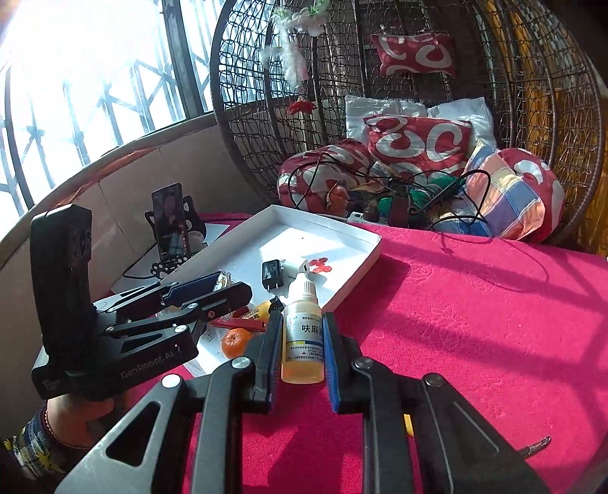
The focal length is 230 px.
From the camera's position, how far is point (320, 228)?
0.415 meters

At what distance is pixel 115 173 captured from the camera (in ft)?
1.327

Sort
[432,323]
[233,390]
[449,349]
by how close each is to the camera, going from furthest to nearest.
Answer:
[432,323]
[449,349]
[233,390]

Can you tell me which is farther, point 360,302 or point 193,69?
point 193,69

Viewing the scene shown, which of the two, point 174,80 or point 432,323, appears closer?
point 432,323

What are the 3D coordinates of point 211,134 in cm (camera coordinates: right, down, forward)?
(-29.2, -39.5, 64.5)

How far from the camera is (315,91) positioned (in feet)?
2.283

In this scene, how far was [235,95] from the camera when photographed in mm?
510

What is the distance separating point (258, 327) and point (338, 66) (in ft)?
3.086

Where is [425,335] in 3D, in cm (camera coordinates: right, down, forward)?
(14.2, 9.0, 23.2)

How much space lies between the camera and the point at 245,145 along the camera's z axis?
550mm

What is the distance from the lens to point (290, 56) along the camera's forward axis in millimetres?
437

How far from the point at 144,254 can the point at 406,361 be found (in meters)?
0.625

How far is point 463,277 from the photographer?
276 millimetres

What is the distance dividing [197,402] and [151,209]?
0.609 meters

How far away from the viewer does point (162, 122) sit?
2.147 feet

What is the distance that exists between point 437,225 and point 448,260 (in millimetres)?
153
